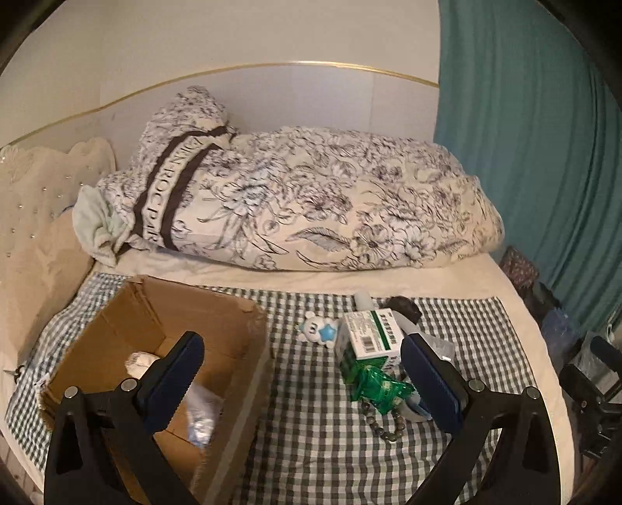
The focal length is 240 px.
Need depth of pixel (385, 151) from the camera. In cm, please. 66.7 cm
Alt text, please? Robot gripper above a bed holding a cardboard box and small objects on a checked cloth.
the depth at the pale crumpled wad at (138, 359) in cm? 29.3 cm
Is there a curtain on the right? Yes, a teal curtain hangs on the right.
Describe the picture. A dark two-fingered gripper reaches over a bed with a checked cloth, an open cardboard box, some small items, and floral bedding behind them.
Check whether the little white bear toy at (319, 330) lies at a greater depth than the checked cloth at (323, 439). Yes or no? Yes
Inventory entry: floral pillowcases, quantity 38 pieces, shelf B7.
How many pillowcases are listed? 38 pieces
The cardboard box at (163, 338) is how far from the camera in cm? 37.5 cm
